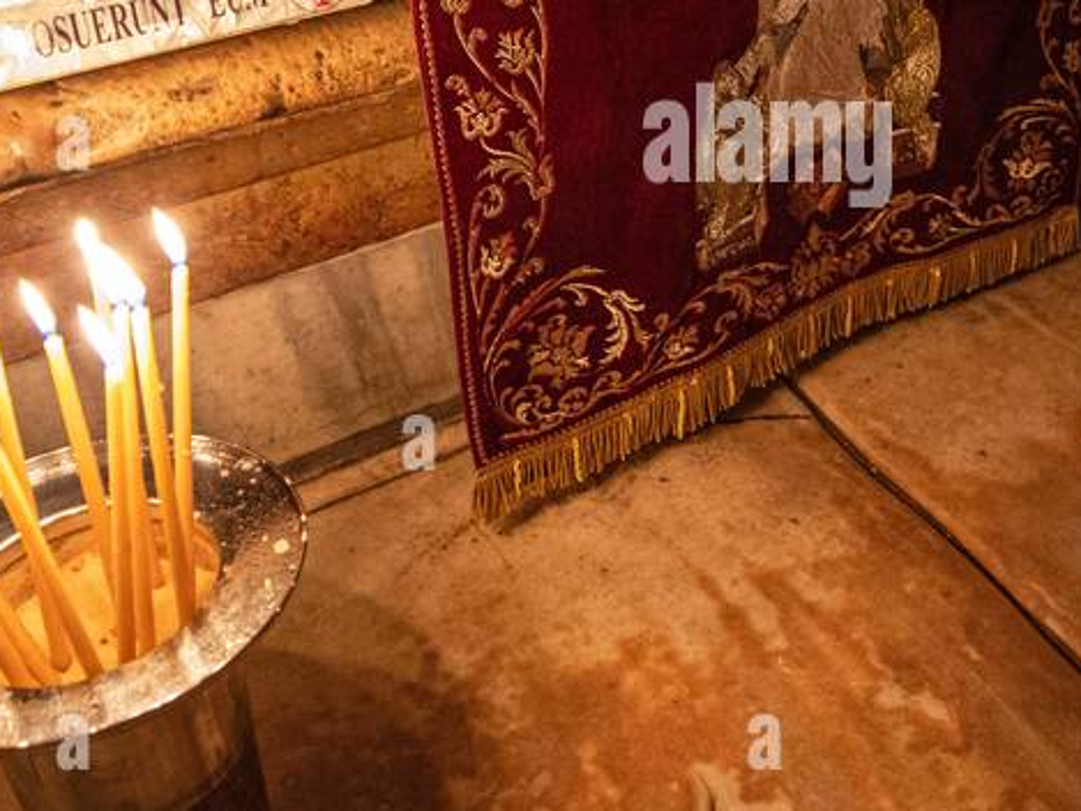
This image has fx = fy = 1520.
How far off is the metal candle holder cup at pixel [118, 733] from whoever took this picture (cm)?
70.3 cm
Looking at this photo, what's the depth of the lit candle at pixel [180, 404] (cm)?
72.8 cm
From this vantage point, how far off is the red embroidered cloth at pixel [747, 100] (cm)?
112.2 cm
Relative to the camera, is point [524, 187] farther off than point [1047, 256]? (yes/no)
No
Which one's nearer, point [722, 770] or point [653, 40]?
Point [722, 770]
